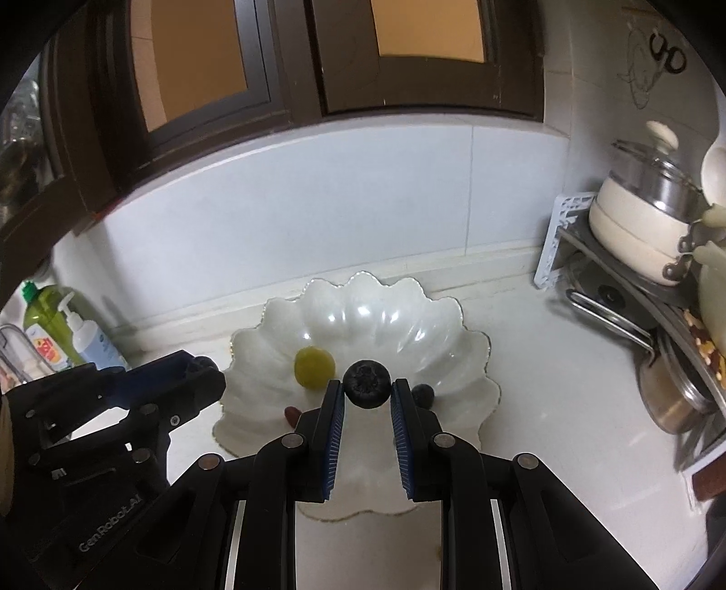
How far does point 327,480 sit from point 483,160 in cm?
37.8

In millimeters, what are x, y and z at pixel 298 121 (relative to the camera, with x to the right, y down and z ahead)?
(-89, -246, 294)

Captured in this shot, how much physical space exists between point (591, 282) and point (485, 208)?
0.747 ft

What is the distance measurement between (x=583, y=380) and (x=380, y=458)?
27.5 centimetres

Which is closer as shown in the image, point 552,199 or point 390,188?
point 390,188

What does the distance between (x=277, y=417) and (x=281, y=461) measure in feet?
0.78

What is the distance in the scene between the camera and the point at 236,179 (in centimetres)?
27.1

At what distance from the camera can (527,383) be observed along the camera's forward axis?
292 mm

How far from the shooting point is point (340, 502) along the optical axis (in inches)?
7.36

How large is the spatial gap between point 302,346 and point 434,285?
0.21 meters

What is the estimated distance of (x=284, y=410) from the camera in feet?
0.96

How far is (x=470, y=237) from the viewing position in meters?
0.39

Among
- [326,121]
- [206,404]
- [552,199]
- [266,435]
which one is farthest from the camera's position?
[552,199]

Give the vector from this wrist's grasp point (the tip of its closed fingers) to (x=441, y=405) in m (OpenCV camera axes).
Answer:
(0.075, 0.059, 0.141)

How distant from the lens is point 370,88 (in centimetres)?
27.5

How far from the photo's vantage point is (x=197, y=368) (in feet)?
0.42

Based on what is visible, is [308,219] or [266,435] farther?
[308,219]

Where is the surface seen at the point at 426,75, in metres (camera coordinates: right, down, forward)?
(0.079, -0.318, 0.269)

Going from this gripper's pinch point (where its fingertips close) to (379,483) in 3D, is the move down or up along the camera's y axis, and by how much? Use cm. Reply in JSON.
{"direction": "down", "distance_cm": 11.8}

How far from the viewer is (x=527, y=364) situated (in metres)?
0.31

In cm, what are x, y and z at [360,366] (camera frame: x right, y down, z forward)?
(-0.3, 2.4, 12.3)

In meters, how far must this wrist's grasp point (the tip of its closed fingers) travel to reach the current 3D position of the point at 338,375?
0.20

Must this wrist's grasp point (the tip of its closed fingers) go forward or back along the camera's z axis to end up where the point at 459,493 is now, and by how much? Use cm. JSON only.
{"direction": "back", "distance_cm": 7.4}

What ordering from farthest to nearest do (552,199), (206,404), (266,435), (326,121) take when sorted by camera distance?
(552,199), (326,121), (266,435), (206,404)

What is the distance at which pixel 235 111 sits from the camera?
1.032 feet

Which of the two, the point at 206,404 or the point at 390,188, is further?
the point at 390,188

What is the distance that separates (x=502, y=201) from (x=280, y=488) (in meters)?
0.42
